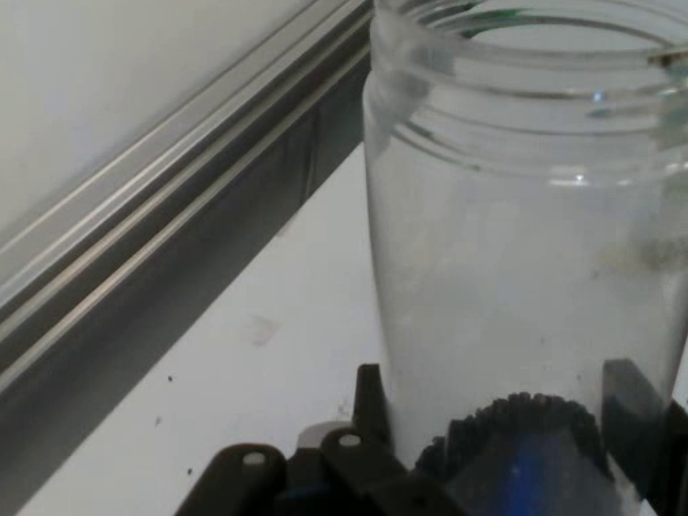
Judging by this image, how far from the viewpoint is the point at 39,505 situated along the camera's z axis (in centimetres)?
36.0

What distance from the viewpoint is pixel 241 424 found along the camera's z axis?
37.9cm

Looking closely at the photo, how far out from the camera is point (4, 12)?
518 millimetres

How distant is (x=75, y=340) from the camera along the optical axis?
540mm

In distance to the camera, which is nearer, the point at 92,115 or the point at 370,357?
the point at 370,357

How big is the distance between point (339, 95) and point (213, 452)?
0.56 metres

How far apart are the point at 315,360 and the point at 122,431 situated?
0.322 feet

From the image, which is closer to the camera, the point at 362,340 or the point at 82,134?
the point at 362,340

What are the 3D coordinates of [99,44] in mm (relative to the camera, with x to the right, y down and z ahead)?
(-177, -155, 592)

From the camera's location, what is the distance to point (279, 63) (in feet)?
2.24

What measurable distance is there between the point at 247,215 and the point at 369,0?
234 millimetres

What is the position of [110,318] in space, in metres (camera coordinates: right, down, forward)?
(-0.174, 0.045, 0.605)

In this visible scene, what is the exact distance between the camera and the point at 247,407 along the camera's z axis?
1.267 feet

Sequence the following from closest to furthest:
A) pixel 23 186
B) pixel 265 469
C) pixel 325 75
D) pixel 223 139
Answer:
pixel 265 469 < pixel 23 186 < pixel 223 139 < pixel 325 75

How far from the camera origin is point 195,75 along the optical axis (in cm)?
68.3

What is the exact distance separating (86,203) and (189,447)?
0.24 metres

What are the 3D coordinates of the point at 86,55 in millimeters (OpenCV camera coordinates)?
(-184, -145, 584)

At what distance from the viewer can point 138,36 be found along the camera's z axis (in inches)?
24.54

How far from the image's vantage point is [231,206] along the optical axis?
748 mm

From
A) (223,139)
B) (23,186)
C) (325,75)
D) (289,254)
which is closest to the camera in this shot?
(289,254)

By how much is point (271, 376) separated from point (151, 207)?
0.22 metres

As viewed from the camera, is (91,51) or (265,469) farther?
(91,51)

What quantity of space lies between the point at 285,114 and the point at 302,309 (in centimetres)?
30.2
